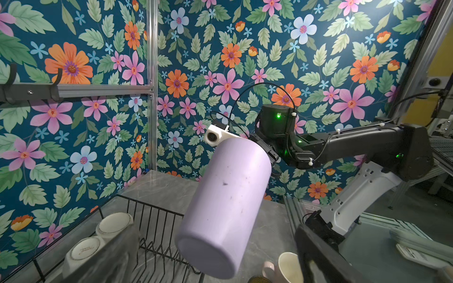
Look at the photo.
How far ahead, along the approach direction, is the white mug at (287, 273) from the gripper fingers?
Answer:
153 mm or so.
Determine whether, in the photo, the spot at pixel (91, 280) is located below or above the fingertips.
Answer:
In the photo, the spot at pixel (91, 280) is below the fingertips.
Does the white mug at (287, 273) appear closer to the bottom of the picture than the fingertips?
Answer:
Yep.
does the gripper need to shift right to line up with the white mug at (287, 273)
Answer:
Yep
